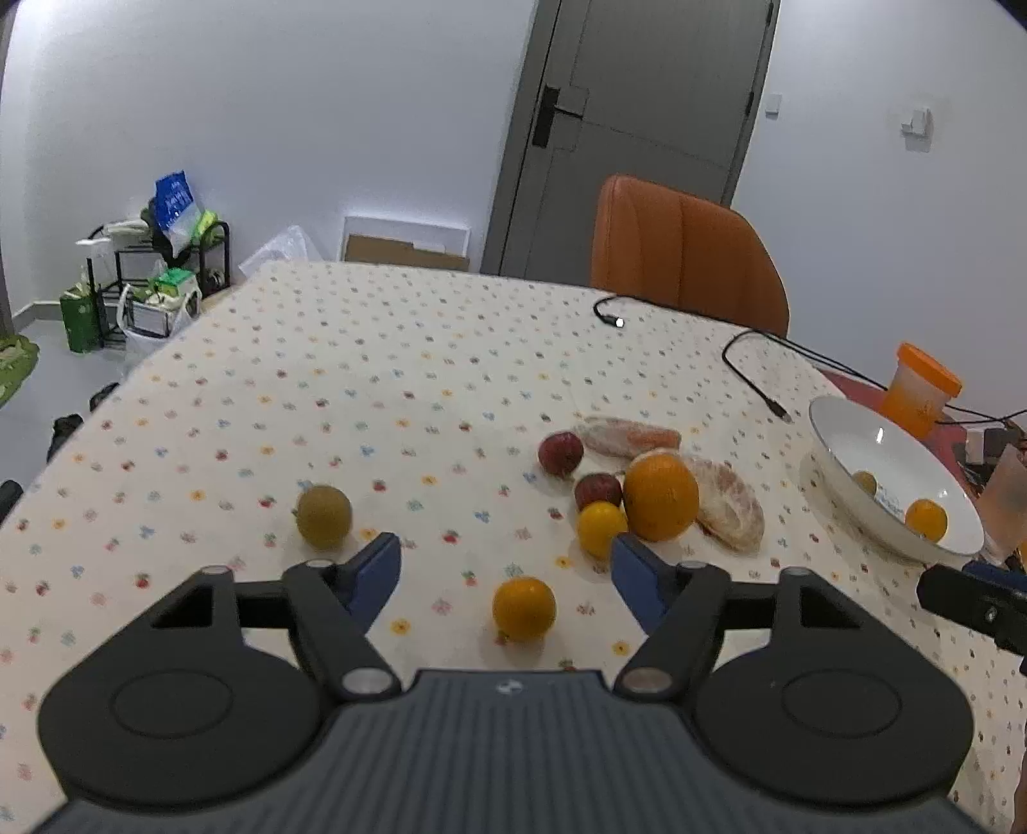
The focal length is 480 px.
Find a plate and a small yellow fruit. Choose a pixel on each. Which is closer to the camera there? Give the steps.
Plate: at (854, 435), depth ≈ 37.4 cm
Small yellow fruit: at (601, 519), depth ≈ 22.1 cm
Depths: 22.1 < 37.4
Closer to the camera: small yellow fruit
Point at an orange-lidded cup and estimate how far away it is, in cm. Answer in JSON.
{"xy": [918, 401], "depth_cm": 42.1}
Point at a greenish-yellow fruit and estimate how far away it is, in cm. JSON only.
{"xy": [322, 508], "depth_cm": 18.8}
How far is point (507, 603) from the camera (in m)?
0.172
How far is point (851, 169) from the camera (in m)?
0.954
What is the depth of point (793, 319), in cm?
126.8
